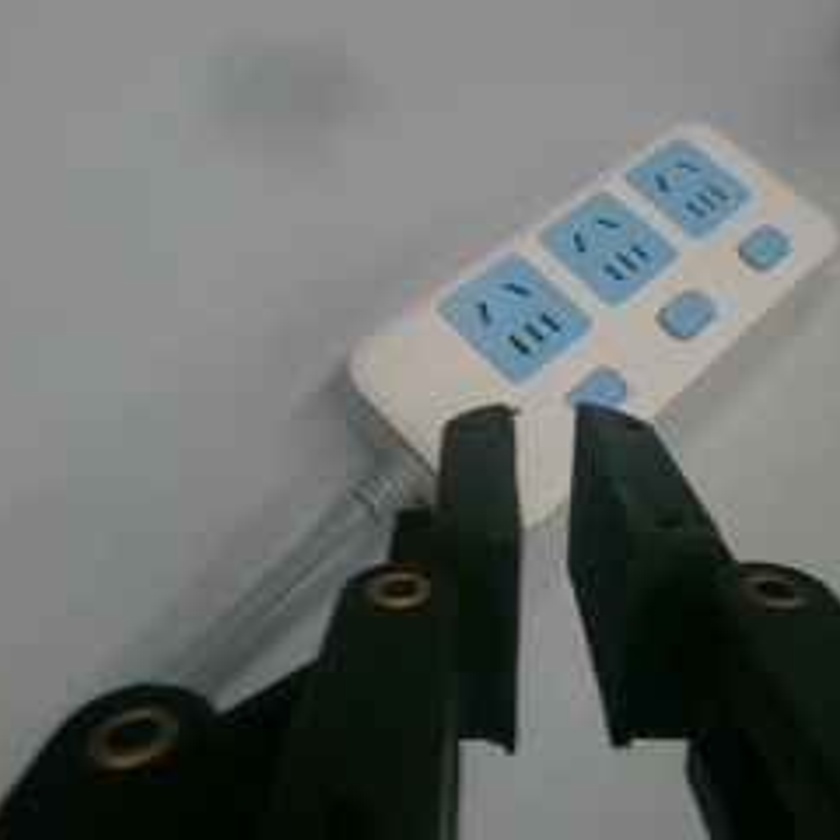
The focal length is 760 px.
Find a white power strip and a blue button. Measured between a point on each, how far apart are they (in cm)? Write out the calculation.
White power strip: at (610, 302), depth ≈ 23.0 cm
Blue button: at (687, 313), depth ≈ 22.9 cm
Gap in the image plane ≈ 2.3 cm
Depth gap = 23.0 − 22.9 = 0.1 cm
Distance = √(gap in the image plane² + depth gap²) = √(2.3² + 0.1²) = 2.3 cm
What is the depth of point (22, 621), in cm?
19.9
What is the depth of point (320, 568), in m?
0.213
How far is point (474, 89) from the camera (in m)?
0.307
